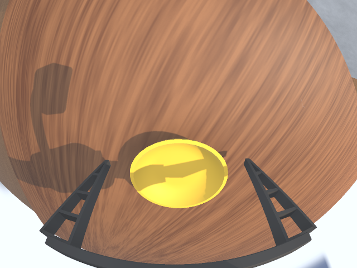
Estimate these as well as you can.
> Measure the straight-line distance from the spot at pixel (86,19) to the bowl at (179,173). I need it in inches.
5.9 inches
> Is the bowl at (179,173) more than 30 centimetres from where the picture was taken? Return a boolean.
false
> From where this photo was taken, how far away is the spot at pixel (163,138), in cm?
11.8 centimetres
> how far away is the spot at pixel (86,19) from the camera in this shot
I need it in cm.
6.9 centimetres
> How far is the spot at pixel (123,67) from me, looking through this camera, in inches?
3.6 inches
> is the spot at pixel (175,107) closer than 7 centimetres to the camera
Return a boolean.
false
